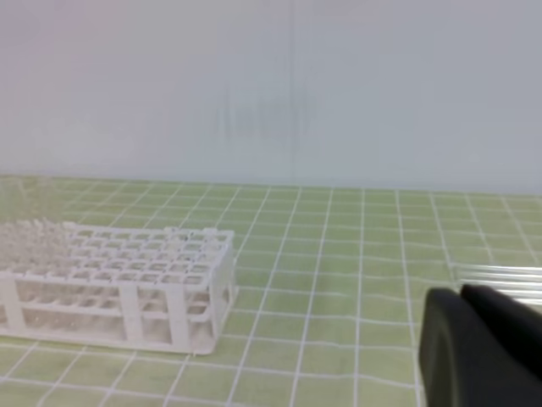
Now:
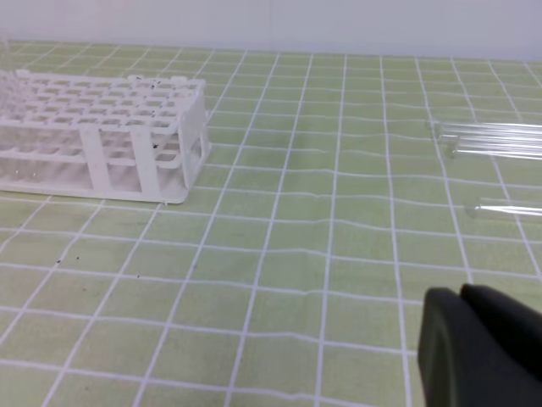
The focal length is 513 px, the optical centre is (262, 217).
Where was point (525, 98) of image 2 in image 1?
[540, 237]
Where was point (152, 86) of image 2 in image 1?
[186, 238]
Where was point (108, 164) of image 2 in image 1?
[143, 317]
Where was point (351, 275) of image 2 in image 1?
out of view
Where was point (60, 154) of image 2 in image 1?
[99, 307]
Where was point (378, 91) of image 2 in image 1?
[396, 229]
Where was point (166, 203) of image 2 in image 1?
[194, 355]
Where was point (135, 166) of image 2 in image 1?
[167, 320]
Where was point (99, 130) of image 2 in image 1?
[137, 287]
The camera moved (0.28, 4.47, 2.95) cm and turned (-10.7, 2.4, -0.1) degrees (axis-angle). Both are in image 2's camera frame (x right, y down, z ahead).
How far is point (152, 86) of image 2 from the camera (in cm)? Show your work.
Match in image 1: (186, 238)
Lens distortion: small
Without the rotation = (186, 238) rotated by (10.7, -2.4, 0.1) degrees = (163, 141)
Parallax in y = 141 - 86 = 55 px
Pixels from centre = 141 - 217 = -76 px
Depth = (focal length * move down - pixels from centre * move ahead) / parallax = (513 * 4.47 - (-76) * 2.95) / 55 = (2293.11 - (-224.2)) / 55 = 2517.31 / 55 = 45.8 cm
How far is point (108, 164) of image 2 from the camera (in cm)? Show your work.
Match in image 1: (143, 317)
Lens distortion: small
Without the rotation = (143, 317) rotated by (10.7, -2.4, 0.1) degrees = (122, 220)
Parallax in y = 220 - 164 = 56 px
Pixels from centre = 220 - 217 = 3 px
Depth = (focal length * move down - pixels from centre * move ahead) / parallax = (513 * 4.47 - 3 * 2.95) / 56 = (2293.11 - 8.85) / 56 = 2284.26 / 56 = 40.8 cm
